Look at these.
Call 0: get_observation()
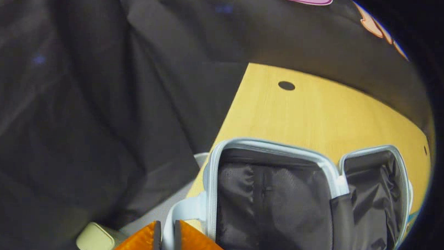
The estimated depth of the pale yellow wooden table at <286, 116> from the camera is 33.2 cm.
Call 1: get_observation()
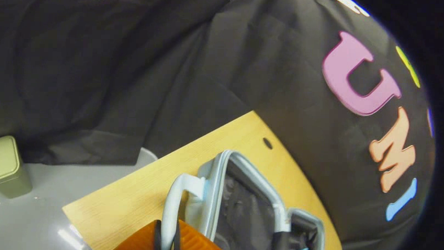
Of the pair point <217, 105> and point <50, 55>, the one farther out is point <217, 105>.
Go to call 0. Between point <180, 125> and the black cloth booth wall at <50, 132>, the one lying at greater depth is point <180, 125>.
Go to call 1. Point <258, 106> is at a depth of 73.0 cm.
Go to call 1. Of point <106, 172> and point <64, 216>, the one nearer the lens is point <64, 216>.
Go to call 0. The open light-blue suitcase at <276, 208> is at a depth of 17.0 cm.
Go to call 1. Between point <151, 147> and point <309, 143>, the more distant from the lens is point <151, 147>.
